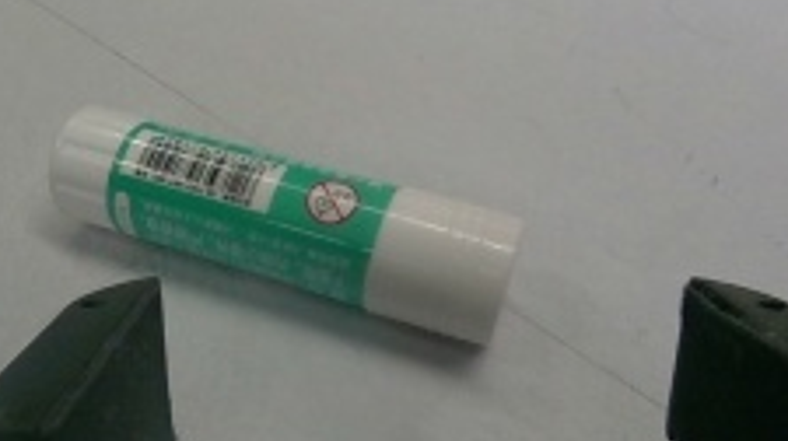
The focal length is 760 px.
If this photo is mirrored horizontally, which side of the round white cap at pixel <450, 243> will the barcode be on, left or right?

right

If you extend the line from the round white cap at pixel <450, 243> through the barcode beyond the barcode, does it keep heading right or left horizontally?

left

